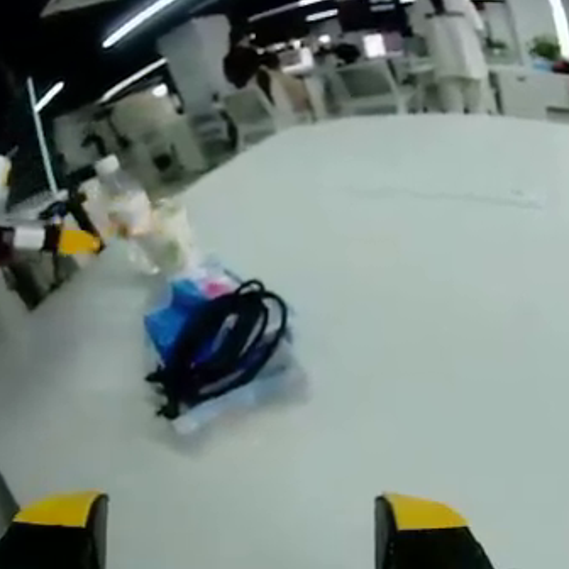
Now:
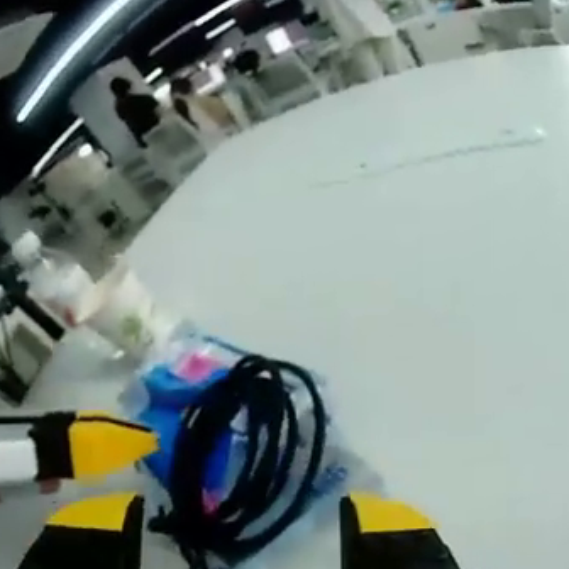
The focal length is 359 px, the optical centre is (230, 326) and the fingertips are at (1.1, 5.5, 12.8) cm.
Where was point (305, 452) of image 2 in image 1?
[265, 354]
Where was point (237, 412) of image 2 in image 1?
[228, 316]
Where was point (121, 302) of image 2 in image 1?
[169, 230]
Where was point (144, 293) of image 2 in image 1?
[188, 229]
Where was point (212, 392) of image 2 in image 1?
[216, 302]
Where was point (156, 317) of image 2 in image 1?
[192, 248]
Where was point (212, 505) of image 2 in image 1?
[193, 370]
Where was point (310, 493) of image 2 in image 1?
[256, 375]
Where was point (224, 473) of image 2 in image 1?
[206, 351]
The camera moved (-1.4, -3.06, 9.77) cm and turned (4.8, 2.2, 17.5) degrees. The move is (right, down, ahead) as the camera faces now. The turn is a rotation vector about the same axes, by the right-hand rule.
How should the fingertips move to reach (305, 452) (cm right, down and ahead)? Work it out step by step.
Match in image 1: (265, 354)
Lens distortion: too large to triangulate
Depth by eye ≈ 18.1 cm
Right of the camera ≈ 4.0 cm
Down from the camera ≈ 6.8 cm
From the fingertips = (right, down, depth) - fingertips = (4.0, 6.8, 18.1) - (1.1, 5.5, 12.8) = (2.9, 1.3, 5.3) cm
Would the fingertips close on that exact spot? no
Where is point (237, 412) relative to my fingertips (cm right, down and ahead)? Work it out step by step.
Match in image 1: (228, 316)
Lens distortion: small
Corrected for the turn = (228, 316) rotated by (-4.8, -2.2, -17.5) degrees = (216, 349)
Disparity in y = 349 - 412 = -63 px
Pixels from centre = 349 - 326 = 23 px
Depth = (focal length × move down - pixels from centre × move ahead) / disparity = (359 × (-3.06) - 23 × 9.77) / (-63) = (-1098.54 - 224.71) / (-63) = -1323.25 / (-63) = 21.0 cm
Right of the camera = (x - centre x) × depth / focal length = (237 - 230) × 21.0 / 359 = 0.4 cm
Down from the camera = (y - centre y) × depth / focal length = (412 - 326) × 21.0 / 359 = 5.0 cm
From the fingertips = (right, down, depth) - fingertips = (0.4, 5.0, 21.0) - (1.1, 5.5, 12.8) = (-0.7, -0.5, 8.2) cm
Would the fingertips close on that exact spot? no
